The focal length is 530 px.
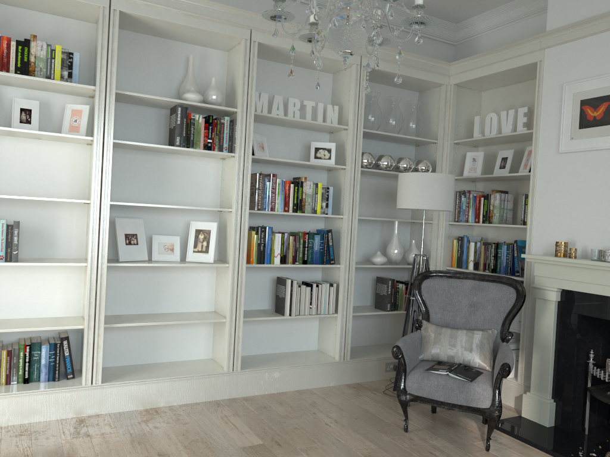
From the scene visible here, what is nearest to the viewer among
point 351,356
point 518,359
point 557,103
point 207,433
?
point 207,433

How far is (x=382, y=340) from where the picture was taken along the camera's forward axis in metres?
5.01

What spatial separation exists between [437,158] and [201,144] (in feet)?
7.22

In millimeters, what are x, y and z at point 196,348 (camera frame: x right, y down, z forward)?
(-852, 941, 4142)

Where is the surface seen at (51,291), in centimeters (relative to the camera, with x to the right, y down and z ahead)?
(-174, 44, 363)

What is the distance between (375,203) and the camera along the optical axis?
4.91 meters

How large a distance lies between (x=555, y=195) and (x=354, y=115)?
1.64 meters

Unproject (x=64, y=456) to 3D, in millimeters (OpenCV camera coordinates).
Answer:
(-1296, 1229, 2849)

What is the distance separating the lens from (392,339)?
5075 mm

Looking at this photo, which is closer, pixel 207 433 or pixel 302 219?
pixel 207 433

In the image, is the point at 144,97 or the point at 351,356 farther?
the point at 351,356

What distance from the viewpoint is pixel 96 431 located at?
125 inches

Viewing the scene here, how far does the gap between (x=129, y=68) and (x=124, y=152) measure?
2.00 feet

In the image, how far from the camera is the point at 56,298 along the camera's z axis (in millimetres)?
3648

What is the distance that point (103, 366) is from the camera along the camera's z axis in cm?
381

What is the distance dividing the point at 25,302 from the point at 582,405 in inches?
150

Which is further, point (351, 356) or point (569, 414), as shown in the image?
point (351, 356)

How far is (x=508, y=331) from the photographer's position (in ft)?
11.5

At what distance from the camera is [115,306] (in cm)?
383

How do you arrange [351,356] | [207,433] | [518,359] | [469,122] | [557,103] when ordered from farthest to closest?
[469,122] > [351,356] > [518,359] > [557,103] > [207,433]

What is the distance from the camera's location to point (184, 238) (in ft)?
13.3

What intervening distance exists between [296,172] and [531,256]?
1958 millimetres

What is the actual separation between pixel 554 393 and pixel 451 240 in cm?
164
